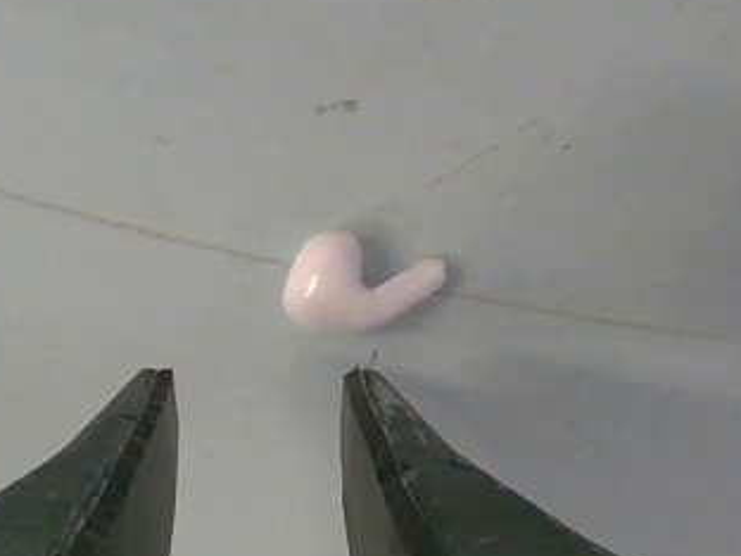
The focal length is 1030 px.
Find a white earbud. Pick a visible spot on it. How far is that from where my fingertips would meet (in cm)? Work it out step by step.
Where the fingertips would meet: at (256, 390), depth ≈ 14.9 cm
White earbud: at (331, 305), depth ≈ 18.9 cm
Ahead = object depth − fingertip depth = 18.9 − 14.9 = 4.0 cm
Right of the fingertips ≈ 1.4 cm
Down from the fingertips ≈ -1.1 cm
Distance = √(ahead² + right² + down²) = √(4.0² + 1.4² + (-1.1)²) = 4.4 cm
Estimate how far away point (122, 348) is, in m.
0.184
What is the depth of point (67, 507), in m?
0.091
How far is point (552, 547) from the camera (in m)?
0.082
